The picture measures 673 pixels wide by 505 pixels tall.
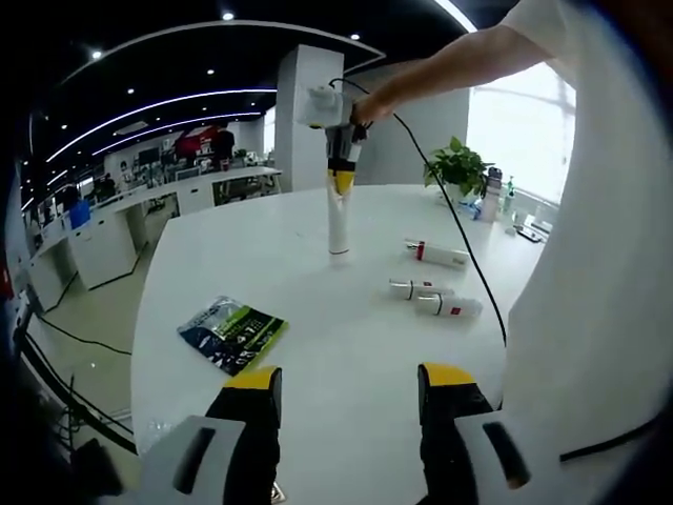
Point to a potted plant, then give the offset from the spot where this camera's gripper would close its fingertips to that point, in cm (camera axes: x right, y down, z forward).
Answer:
(459, 167), offset (56.0, -54.3, 79.9)

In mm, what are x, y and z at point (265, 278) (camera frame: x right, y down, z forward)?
(-160, 22, 418)

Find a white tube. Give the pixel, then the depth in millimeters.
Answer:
(337, 223), 419 millimeters

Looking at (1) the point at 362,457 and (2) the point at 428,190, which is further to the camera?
(2) the point at 428,190

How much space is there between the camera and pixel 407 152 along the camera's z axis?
8.697 ft

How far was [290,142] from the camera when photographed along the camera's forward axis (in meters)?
2.378

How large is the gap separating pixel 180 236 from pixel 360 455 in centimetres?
78.9

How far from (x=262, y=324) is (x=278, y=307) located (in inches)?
1.82

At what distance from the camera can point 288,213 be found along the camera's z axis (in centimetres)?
79.1

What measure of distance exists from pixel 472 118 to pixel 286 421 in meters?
2.923

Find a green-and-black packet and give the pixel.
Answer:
(231, 334)

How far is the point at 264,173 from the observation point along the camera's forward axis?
2.230 m

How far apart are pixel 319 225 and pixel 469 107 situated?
8.369ft

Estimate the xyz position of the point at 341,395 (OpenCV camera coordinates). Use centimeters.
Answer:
(-0.6, 14.5, 22.2)

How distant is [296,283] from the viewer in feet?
1.342

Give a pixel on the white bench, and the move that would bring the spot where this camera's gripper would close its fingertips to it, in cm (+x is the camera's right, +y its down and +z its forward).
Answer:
(315,317), offset (-4.5, 2.7, 20.9)

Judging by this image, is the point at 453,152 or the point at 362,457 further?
the point at 453,152

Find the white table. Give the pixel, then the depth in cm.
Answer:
(347, 400), 21.6 cm

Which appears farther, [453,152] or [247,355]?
[453,152]

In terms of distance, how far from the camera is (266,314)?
1.089 ft

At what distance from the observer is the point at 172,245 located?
0.539 m

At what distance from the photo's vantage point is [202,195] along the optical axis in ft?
5.901
